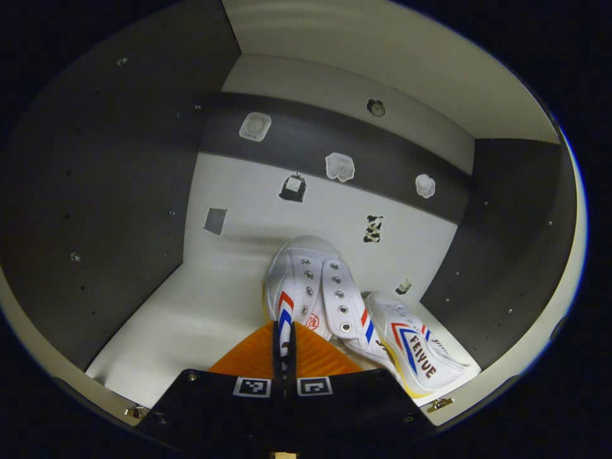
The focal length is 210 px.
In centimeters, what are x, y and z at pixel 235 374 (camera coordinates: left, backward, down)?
(2.9, -6.5, 7.4)

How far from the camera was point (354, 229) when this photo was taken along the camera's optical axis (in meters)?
0.310

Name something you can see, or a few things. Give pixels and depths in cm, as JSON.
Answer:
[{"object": "shelf", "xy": [182, 319], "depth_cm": 18.6}]

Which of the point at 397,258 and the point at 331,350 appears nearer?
the point at 331,350

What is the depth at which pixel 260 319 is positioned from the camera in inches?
9.48

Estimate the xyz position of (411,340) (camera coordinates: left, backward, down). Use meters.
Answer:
(-0.123, -0.174, 0.137)

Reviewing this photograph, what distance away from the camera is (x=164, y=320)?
0.553 feet

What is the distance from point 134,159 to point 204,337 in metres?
0.213

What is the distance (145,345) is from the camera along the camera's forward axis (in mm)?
121

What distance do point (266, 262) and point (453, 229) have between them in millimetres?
375

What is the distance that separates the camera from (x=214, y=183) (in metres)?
0.257

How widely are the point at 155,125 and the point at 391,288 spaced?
454 mm

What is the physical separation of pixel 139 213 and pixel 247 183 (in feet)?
0.496

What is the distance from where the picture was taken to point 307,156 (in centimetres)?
26.3

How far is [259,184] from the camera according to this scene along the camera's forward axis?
26.7 cm

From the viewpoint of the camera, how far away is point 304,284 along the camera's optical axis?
166mm

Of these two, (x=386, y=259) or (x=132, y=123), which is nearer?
(x=132, y=123)

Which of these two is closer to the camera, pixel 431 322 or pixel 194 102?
pixel 194 102
